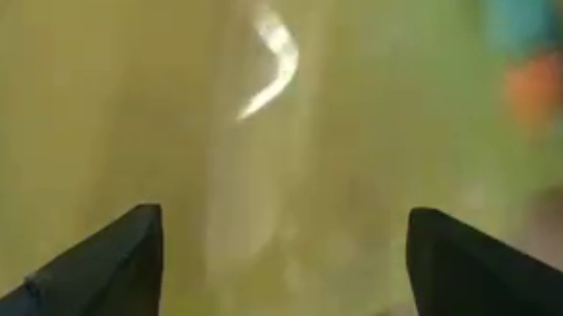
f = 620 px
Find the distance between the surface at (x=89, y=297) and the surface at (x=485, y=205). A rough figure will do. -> 16 cm
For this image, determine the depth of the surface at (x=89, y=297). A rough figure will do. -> 7 cm
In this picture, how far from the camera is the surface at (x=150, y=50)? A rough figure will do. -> 18 cm
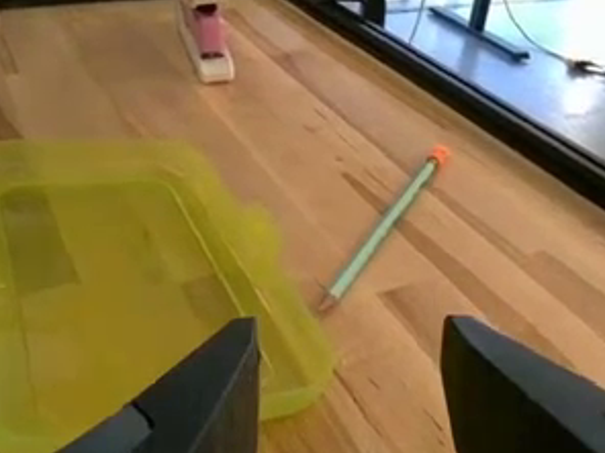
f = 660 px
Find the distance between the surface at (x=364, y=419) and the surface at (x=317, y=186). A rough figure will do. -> 19 cm
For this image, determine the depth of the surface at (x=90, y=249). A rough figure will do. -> 35 cm
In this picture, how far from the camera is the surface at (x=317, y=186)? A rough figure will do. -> 43 cm
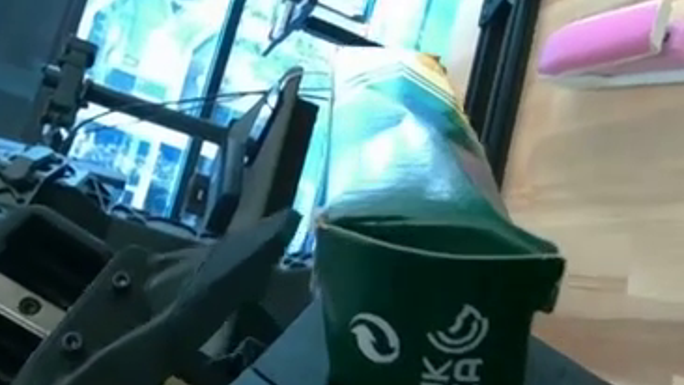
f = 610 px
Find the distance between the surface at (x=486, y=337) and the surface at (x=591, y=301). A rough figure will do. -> 42 cm
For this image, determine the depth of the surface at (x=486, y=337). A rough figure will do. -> 6 cm
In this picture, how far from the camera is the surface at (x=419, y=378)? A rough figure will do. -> 7 cm
